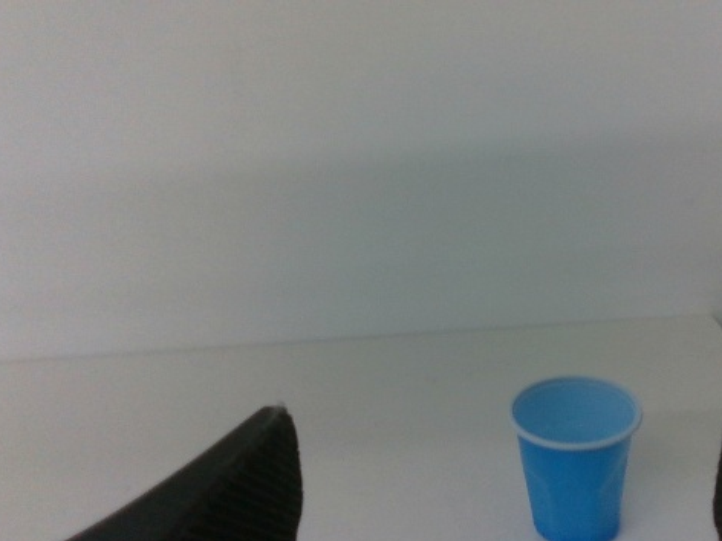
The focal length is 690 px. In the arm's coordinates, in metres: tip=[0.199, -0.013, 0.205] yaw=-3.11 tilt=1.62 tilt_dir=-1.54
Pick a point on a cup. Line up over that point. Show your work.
Cup: at (575, 460)
Where the gripper would land: below the image
Error right in the image ≈ 0.034 m
Error up in the image ≈ 0.201 m
Image right, in the arm's axes = (cos(yaw), sin(yaw)) = (cos(-3.11), sin(-3.11)) = (-1.000, -0.032)
Image up, in the arm's axes = (-sin(yaw), cos(yaw)) = (0.032, -1.000)
Move = error right * image right + error up * image up = 0.034 * (-1.000, -0.032) + 0.201 * (0.032, -1.000) = (-0.028, -0.202) m
Goal = tip + move = (0.199, -0.013) + (-0.028, -0.202) = (0.171, -0.215) m
Length of the move = sqrt((-0.028)^2 + (-0.202)^2) = 0.204 m
Lined up before moving (within 0.02 m)? 0.204 >= 0.02, so no
